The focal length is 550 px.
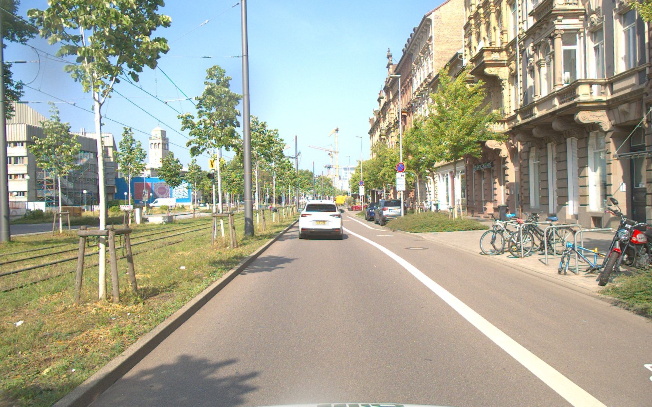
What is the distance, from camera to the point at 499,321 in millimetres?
7104

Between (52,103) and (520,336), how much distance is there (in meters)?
27.2

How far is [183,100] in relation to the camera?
22.7 meters

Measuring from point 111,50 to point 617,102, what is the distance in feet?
61.4

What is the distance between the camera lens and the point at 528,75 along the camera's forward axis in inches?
1161

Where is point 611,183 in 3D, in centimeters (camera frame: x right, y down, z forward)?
(1077, -60, 2109)

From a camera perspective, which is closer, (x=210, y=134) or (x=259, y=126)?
(x=210, y=134)

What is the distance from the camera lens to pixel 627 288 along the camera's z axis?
7.94 meters

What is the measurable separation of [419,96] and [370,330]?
2263 inches

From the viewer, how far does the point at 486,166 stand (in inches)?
1438

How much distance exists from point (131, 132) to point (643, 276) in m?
34.9

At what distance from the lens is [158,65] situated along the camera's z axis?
7.85 meters

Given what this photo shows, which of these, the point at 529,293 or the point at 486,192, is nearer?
the point at 529,293

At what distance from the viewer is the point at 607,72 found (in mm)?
21270

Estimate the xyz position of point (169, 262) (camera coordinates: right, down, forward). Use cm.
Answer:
(-423, 155, 1432)

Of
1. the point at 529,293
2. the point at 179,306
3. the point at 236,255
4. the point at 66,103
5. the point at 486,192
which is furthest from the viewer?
the point at 486,192

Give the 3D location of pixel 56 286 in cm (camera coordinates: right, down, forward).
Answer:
(-524, 156, 1044)

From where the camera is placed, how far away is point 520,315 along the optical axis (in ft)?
24.3

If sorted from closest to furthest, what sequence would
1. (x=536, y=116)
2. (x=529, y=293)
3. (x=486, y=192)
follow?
(x=529, y=293), (x=536, y=116), (x=486, y=192)

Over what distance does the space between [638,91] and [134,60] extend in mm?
17248

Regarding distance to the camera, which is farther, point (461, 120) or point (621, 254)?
point (461, 120)

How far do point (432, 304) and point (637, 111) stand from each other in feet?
49.1

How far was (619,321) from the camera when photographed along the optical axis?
23.1ft
